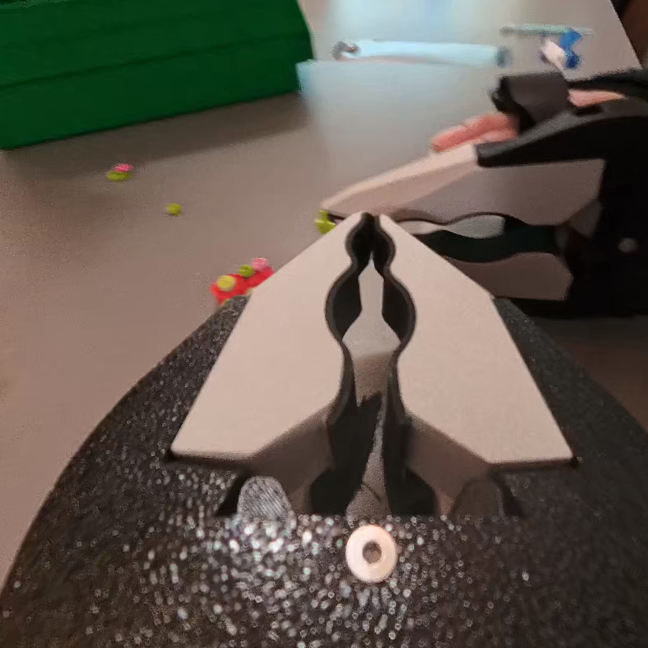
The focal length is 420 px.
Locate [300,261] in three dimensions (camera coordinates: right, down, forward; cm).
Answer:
(-0.5, -1.7, 10.8)

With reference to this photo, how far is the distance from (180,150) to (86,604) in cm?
34.7

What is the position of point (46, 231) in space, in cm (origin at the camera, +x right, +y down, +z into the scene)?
(-18.1, -6.6, 29.4)

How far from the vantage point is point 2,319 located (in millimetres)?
250

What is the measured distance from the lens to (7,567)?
17.5 cm

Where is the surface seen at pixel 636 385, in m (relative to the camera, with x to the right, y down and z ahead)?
(0.133, 0.024, 0.172)

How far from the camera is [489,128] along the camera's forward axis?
0.151 meters

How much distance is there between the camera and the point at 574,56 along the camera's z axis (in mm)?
414

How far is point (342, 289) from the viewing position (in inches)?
3.95

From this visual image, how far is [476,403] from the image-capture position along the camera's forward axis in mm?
73

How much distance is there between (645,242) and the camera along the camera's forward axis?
135mm

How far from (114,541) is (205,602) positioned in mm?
17

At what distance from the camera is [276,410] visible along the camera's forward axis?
0.246ft

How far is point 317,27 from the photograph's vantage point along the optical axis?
57.6cm
